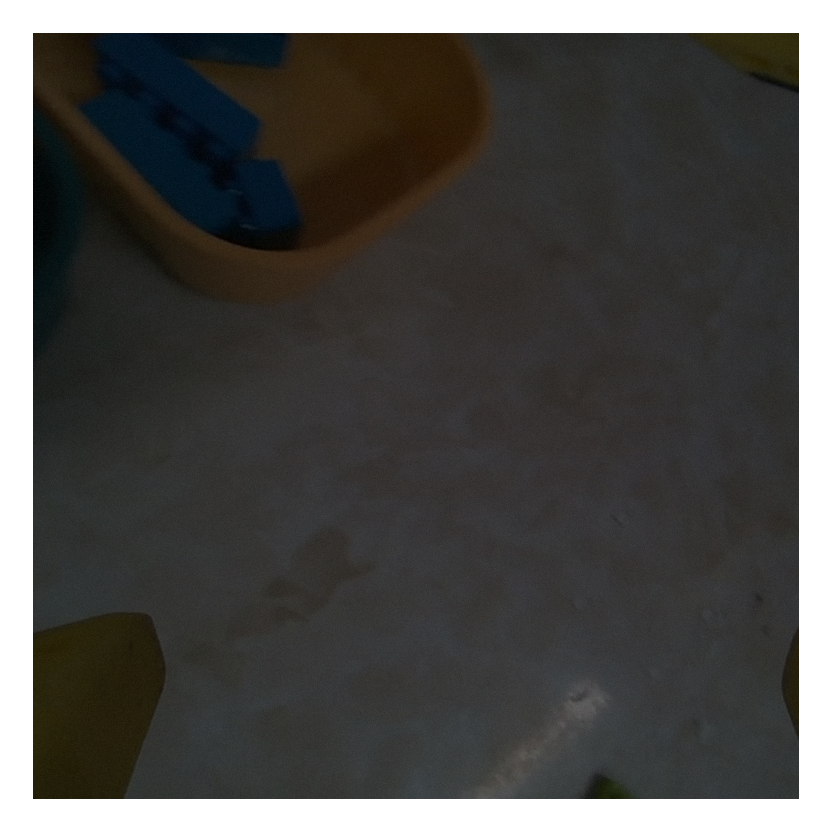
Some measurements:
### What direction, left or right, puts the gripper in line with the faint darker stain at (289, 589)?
left

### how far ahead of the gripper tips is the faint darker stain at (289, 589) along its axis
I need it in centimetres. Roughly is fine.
13cm

